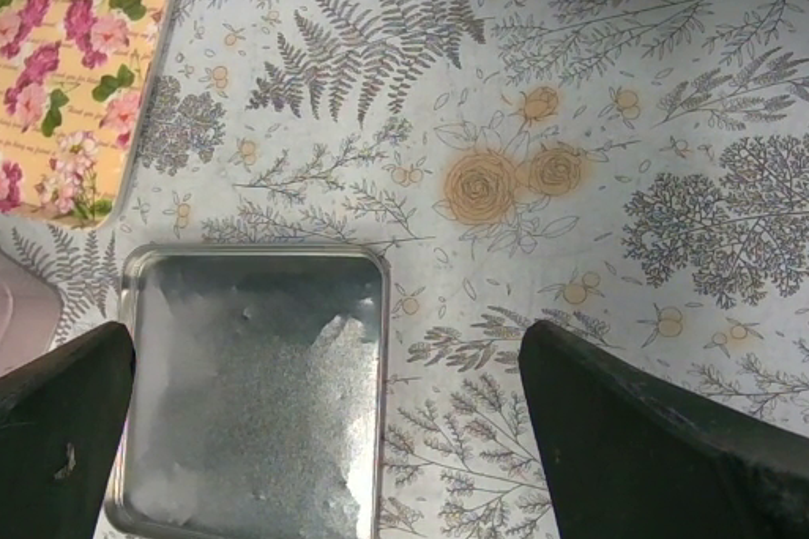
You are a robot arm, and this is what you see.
Measured left/right from the fingertips, the metal tray at (x=246, y=470) sits 5.0 centimetres left.
Depth-wise, along the approach, the metal tray at (x=246, y=470) lies in front of the fingers by 8.3 centimetres.
